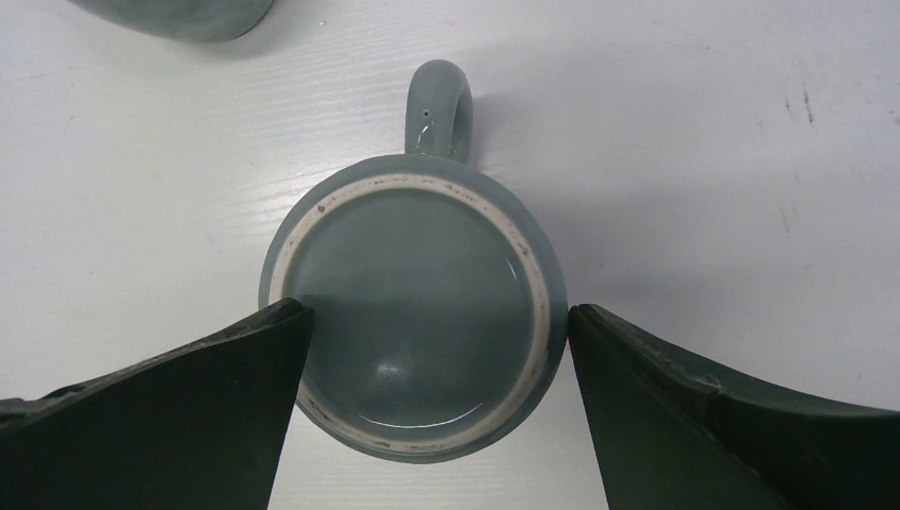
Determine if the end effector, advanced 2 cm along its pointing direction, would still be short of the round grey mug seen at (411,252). No.
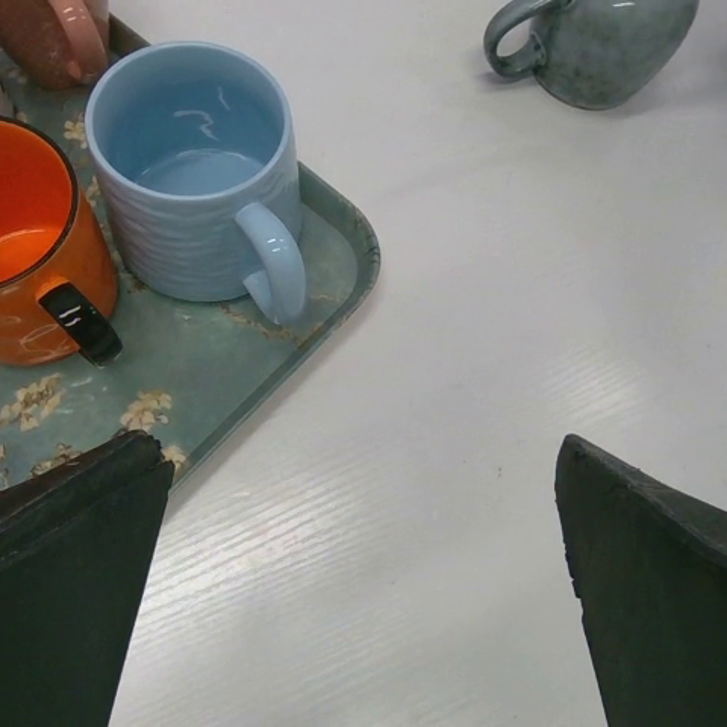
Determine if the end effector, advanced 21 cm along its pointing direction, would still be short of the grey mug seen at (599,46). Yes.
